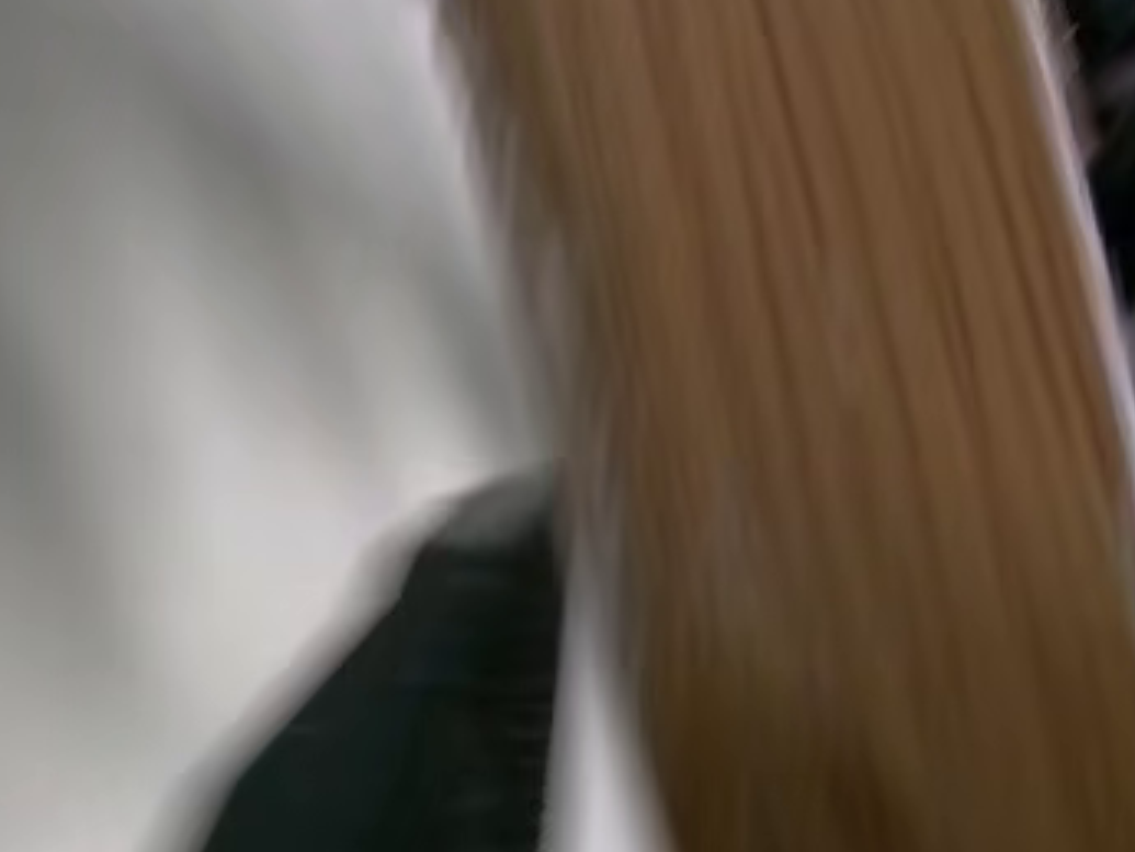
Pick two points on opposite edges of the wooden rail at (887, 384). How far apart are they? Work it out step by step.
True size ≈ 3.0 cm
Opposite edges: (566, 472), (1115, 322)
Size in the image = sqrt((1115 - 566)^2 + (472 - 322)^2) = 569 px
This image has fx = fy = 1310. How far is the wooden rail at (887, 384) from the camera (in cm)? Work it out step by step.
Distance from the camera = focal length * true size / size in the image = 1310 * 3.0 / 569 = 6.9 cm
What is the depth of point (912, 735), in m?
0.065
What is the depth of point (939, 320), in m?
0.065
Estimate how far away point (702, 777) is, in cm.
6.7
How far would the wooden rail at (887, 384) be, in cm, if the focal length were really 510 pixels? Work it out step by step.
Distance from the camera = focal length * true size / size in the image = 510 * 3.0 / 569 = 2.7 cm
